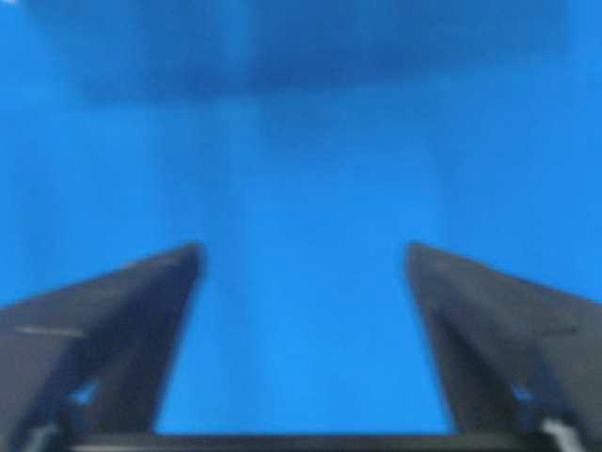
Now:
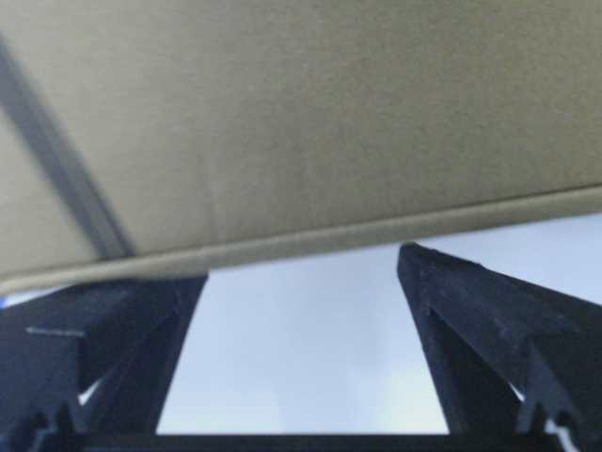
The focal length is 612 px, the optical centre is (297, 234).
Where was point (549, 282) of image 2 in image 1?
out of view
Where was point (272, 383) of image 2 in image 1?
out of view
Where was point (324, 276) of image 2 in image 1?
out of view
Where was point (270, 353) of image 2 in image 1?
out of view
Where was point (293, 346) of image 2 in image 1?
out of view
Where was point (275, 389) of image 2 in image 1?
out of view
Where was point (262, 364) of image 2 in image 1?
out of view
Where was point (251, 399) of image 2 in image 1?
out of view
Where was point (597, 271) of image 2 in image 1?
out of view
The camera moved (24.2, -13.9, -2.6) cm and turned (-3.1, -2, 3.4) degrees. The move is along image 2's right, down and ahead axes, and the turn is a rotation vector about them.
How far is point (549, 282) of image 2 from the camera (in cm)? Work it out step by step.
Match in image 1: out of view, so can't triangulate
Depth ≈ 27.3 cm
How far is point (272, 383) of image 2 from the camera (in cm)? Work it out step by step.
Match in image 1: out of view, so can't triangulate
Depth ≈ 28.6 cm
